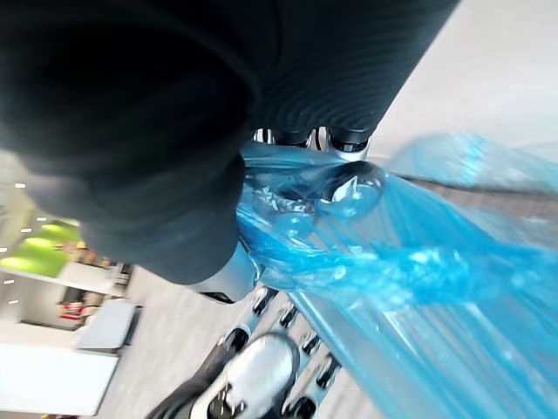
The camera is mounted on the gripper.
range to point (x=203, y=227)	0.067 meters
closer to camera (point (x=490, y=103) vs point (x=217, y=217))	point (x=217, y=217)
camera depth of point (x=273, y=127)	0.078 meters
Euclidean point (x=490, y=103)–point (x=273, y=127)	0.377 meters
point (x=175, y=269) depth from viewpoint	0.078 meters
